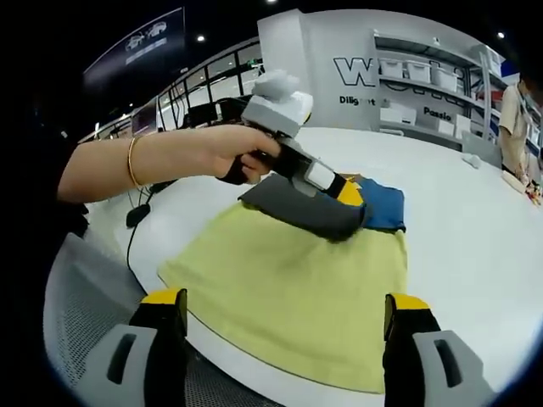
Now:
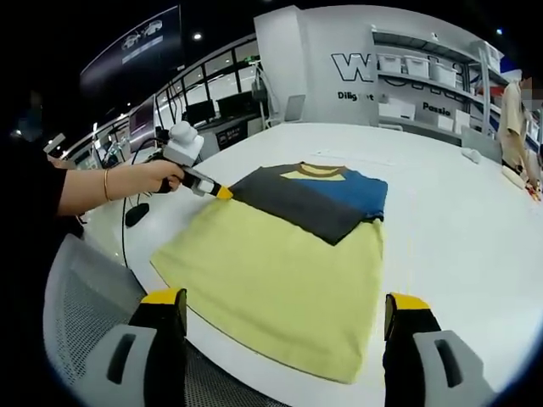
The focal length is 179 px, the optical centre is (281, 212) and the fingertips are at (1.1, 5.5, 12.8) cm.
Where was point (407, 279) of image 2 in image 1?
[423, 288]
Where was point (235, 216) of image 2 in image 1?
[246, 224]
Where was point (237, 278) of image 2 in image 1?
[248, 289]
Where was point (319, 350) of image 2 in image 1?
[331, 359]
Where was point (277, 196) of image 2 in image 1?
[292, 204]
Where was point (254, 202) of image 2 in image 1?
[268, 210]
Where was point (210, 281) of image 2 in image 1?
[219, 292]
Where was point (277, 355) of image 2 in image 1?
[284, 364]
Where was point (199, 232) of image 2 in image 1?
[209, 242]
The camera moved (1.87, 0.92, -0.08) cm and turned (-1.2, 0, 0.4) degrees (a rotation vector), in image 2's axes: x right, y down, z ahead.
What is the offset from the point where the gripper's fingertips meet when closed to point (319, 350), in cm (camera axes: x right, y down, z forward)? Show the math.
In image 1: (331, 359)
Lens distortion: too large to triangulate
Estimated depth: about 13.7 cm
Right of the camera: about 3.8 cm
Down from the camera: about 13.9 cm
From the fingertips = (right, down, depth) - fingertips = (3.8, 13.9, 13.7) - (1.1, 5.5, 12.8) = (2.7, 8.4, 0.9) cm
If I closed now, would that point be between the fingertips? no
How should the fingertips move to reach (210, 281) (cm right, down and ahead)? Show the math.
In image 1: (219, 292)
Lens distortion: too large to triangulate
Estimated depth: about 22.4 cm
Right of the camera: about -9.9 cm
Down from the camera: about 9.8 cm
From the fingertips = (right, down, depth) - fingertips = (-9.9, 9.8, 22.4) - (1.1, 5.5, 12.8) = (-11.0, 4.3, 9.6) cm
If I closed now, would that point be between the fingertips? no
